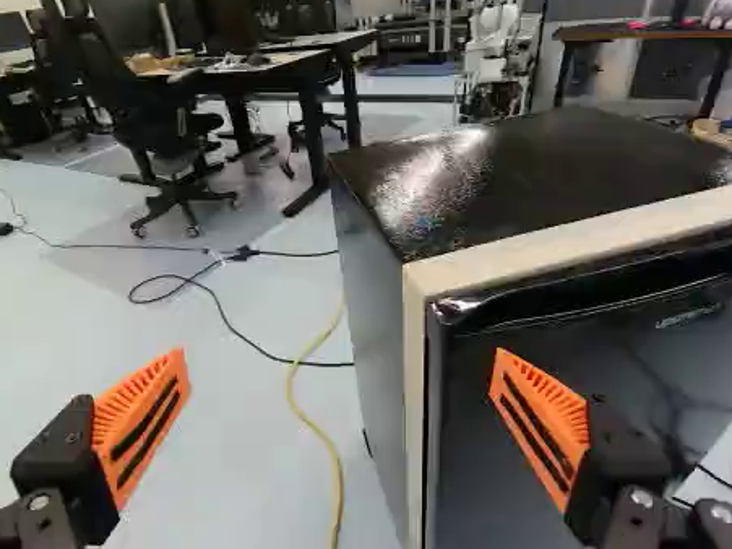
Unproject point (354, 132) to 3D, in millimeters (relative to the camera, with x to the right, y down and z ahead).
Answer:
(-90, -1049, 2868)

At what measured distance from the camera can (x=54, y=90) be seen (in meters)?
3.612

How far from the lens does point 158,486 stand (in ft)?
3.229

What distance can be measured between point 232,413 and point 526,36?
3.060 meters

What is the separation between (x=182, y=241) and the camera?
82.41 inches

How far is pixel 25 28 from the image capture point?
3574mm

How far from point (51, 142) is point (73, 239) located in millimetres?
3151

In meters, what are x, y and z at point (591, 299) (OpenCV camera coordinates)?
(0.186, 0.021, 0.334)

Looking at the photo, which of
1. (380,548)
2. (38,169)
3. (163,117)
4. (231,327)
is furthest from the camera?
(38,169)

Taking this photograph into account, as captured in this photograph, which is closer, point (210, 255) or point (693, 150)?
point (693, 150)

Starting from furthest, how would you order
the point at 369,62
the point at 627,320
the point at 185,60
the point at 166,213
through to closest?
the point at 369,62
the point at 166,213
the point at 185,60
the point at 627,320

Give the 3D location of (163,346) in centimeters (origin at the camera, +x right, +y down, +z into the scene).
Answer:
(-76.9, 27.3, 141.6)

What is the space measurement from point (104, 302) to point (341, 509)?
141.9 centimetres

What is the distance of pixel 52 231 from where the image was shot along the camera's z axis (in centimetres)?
231.9

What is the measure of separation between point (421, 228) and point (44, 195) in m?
3.591

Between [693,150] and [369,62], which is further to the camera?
[369,62]

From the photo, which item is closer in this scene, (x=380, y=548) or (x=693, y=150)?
(x=693, y=150)

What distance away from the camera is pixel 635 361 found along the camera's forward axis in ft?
1.289

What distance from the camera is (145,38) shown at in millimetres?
2110

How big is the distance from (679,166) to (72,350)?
6.035 ft

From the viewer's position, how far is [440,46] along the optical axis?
5.355 m

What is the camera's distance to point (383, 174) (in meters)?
0.525

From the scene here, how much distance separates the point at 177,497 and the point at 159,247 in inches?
57.42
